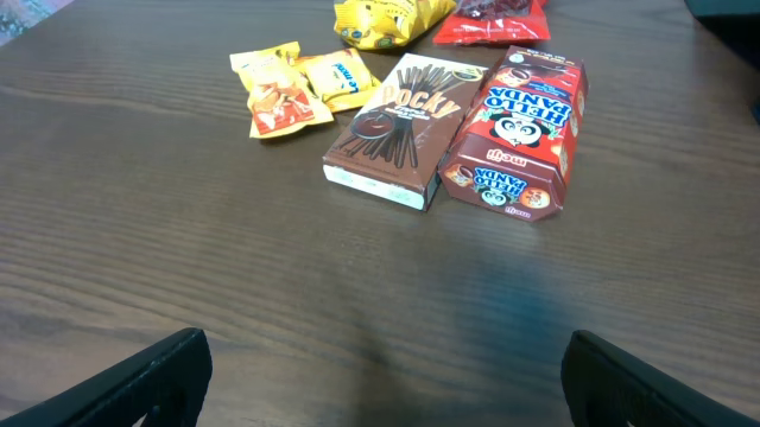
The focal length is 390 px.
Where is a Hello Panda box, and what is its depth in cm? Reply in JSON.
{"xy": [505, 170], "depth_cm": 23.5}
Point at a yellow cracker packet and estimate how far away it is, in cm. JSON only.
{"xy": [378, 24], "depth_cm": 35.6}
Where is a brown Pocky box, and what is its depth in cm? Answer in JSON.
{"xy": [381, 159], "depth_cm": 26.2}
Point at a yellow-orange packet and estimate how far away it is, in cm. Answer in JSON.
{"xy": [344, 83], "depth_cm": 32.2}
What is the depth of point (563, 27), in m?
0.413
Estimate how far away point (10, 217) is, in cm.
27.8
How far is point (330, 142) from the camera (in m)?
0.313
